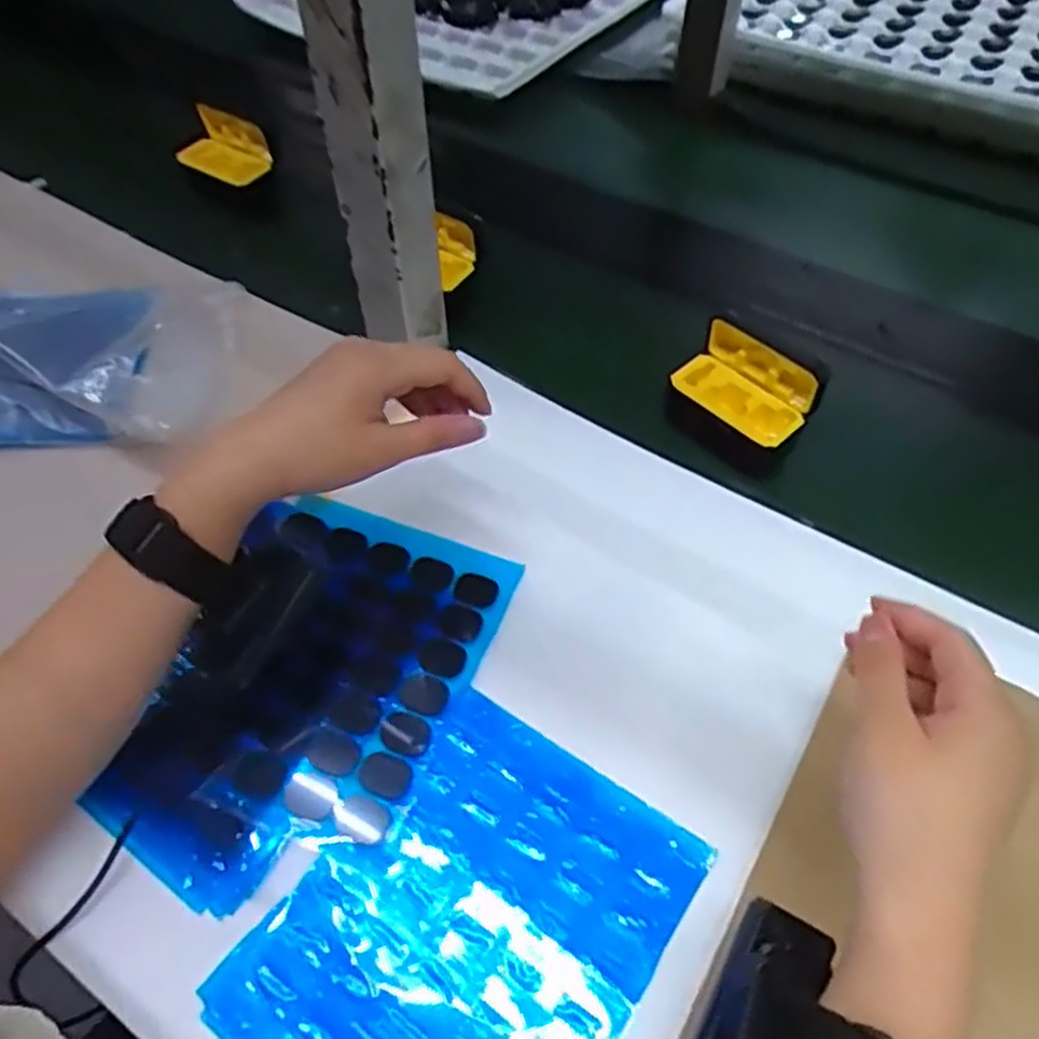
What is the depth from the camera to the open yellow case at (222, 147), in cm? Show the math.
Edges: (197, 104), (270, 170)
Actual size across the line of sight ≈ 8.7 cm
Size in the image = √((270 − 197)² + (170 − 104)²) = 98 px
Focal length ≈ 780 px
Depth = focal length × actual size / size in the image = 780 × 8.7 / 98 = 69.2 cm
